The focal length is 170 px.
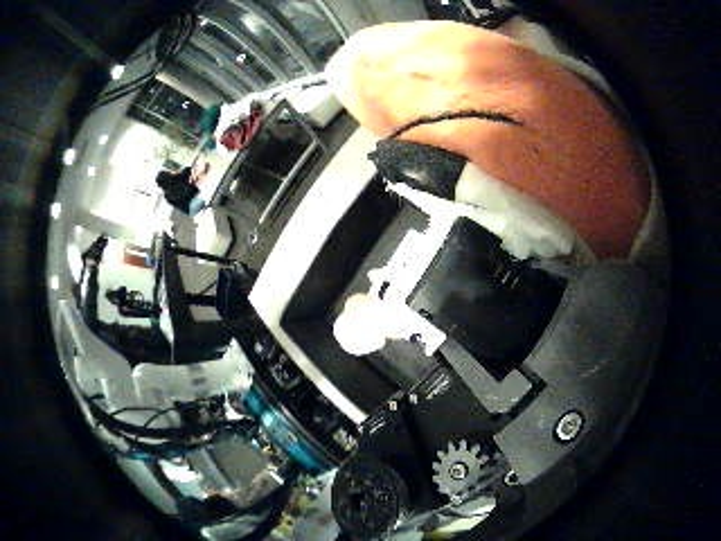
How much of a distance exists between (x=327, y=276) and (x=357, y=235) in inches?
3.51

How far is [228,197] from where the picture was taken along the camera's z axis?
199.2cm

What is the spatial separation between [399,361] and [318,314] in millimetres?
192

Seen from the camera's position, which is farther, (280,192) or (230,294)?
(280,192)

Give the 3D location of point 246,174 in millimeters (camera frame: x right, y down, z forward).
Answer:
(-1553, -1288, 1922)

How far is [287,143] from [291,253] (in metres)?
2.067

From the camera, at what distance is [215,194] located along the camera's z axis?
2.925ft

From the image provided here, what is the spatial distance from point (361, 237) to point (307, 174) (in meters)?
1.447

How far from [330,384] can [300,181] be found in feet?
5.289

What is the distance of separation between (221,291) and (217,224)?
3.132ft

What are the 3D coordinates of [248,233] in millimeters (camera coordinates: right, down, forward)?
(-1177, -363, 1628)

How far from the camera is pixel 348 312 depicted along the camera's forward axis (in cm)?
30.2

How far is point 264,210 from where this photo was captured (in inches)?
61.61

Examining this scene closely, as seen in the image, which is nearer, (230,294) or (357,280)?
(357,280)

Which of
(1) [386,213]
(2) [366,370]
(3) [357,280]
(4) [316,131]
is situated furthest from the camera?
(4) [316,131]

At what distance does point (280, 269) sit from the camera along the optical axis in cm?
47.0

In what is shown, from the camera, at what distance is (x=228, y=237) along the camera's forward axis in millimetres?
1615

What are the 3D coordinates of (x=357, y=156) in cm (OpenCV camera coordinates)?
(-0.2, -31.7, 43.6)

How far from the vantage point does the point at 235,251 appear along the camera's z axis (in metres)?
1.685

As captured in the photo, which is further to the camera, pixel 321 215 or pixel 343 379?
pixel 321 215

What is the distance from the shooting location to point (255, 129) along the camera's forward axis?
2.656 ft

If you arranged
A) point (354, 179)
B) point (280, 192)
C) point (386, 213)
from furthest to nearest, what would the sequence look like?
point (280, 192) → point (354, 179) → point (386, 213)

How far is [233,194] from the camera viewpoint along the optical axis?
1.948 m
